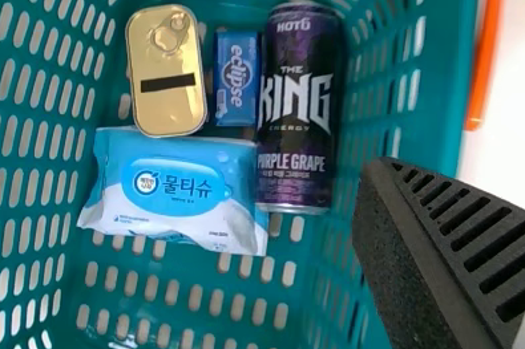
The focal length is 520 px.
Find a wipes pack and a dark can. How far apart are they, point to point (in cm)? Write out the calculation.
Wipes pack: at (178, 189), depth ≈ 39.5 cm
Dark can: at (305, 39), depth ≈ 37.8 cm
Offset across the image ≈ 14.5 cm
Depth offset = 39.5 - 37.8 = 1.7 cm
Straight-line distance = sqrt(offset across the image^2 + depth offset^2) = sqrt(14.5^2 + 1.7^2) = 14.6 cm
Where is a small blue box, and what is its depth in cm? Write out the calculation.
Pixel: (237, 48)
Opposite edges: (236, 32), (236, 125)
Size in the image = 125 - 32 = 93 px
Actual size ≈ 7.5 cm
Depth = focal length * actual size / size in the image = 520 * 7.5 / 93 = 41.9 cm
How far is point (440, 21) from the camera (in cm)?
25.0
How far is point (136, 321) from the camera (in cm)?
43.5
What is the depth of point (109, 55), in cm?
43.5
